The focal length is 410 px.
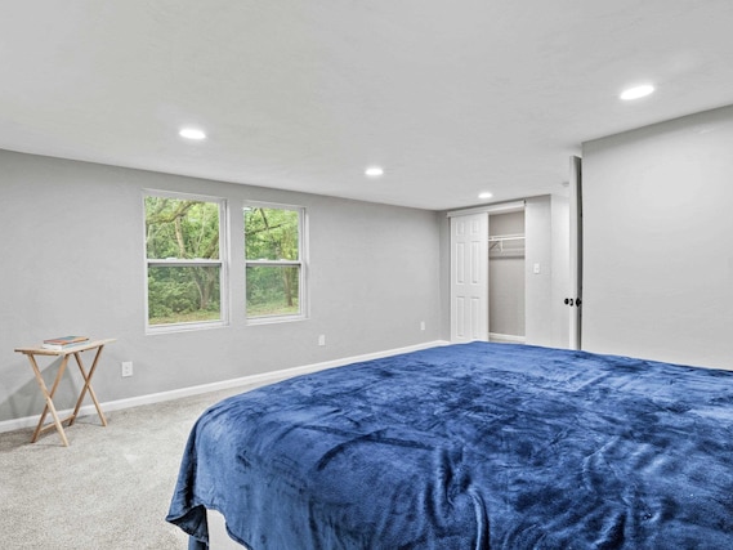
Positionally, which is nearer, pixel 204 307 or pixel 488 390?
pixel 488 390

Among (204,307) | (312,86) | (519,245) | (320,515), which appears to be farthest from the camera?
(519,245)

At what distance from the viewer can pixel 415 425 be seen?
123 cm

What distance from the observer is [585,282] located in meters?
3.09

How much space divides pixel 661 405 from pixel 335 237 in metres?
4.14

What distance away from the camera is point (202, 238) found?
166 inches

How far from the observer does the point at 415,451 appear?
3.47 feet

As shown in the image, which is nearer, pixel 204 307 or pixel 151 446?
pixel 151 446

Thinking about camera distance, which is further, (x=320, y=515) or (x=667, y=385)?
(x=667, y=385)

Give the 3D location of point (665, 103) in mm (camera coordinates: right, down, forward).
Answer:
(1742, -999, 2422)

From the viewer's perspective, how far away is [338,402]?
146 centimetres

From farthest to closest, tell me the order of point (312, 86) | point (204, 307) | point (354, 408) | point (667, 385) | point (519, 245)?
point (519, 245)
point (204, 307)
point (312, 86)
point (667, 385)
point (354, 408)

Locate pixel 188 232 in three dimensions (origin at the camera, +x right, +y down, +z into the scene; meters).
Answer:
(-1.79, -0.43, 4.13)

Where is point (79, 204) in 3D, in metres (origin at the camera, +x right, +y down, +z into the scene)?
(-2.42, -0.60, 3.46)

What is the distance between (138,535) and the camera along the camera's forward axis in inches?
74.7

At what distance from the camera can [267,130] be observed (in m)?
2.80

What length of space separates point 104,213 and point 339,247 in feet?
8.44

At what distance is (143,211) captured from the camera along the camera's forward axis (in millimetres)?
3794

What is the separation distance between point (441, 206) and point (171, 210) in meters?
3.63

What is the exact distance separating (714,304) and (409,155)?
2283 millimetres

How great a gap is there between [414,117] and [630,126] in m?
1.49

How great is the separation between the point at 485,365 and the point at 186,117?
2.27 metres

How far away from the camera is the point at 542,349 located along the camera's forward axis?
2454 mm
